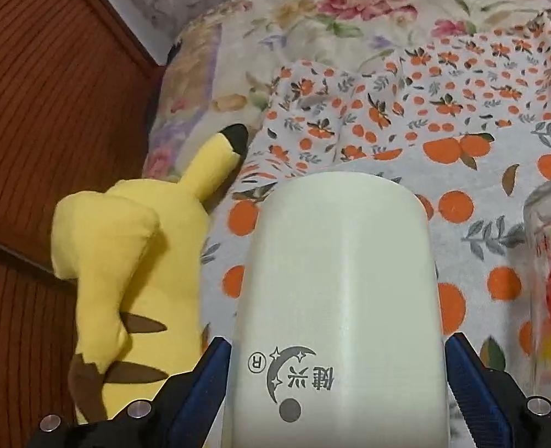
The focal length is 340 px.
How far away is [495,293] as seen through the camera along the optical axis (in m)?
0.14

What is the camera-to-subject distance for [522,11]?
55.5 centimetres

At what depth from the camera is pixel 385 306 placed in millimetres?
88

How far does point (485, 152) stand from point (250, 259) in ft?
0.54

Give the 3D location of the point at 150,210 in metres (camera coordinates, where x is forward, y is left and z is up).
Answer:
(0.375, 0.147, 0.018)

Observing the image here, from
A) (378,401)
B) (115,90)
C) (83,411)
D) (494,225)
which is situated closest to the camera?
(378,401)

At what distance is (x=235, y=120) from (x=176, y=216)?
0.982ft

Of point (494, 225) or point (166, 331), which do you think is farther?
point (166, 331)

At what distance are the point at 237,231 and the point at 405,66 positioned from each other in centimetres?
57.2

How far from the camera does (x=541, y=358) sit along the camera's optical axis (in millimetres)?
89

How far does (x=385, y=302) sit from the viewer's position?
8.9 cm

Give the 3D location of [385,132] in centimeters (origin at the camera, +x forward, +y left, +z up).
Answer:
(53.0, -17.9, 15.5)

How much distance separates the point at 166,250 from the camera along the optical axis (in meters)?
0.40

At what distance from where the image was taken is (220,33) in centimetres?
89.7

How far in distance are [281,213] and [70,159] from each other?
27.86 inches

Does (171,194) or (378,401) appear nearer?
(378,401)

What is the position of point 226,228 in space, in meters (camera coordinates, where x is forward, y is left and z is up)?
(0.232, 0.034, -0.003)

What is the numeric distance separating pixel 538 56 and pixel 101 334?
2.925ft

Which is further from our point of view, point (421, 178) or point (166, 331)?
point (166, 331)

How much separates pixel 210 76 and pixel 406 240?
0.78 m

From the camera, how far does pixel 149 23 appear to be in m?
1.67

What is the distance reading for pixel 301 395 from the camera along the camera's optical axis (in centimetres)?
7.9

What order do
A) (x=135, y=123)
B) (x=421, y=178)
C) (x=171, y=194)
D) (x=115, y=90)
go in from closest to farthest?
(x=421, y=178) < (x=171, y=194) < (x=115, y=90) < (x=135, y=123)
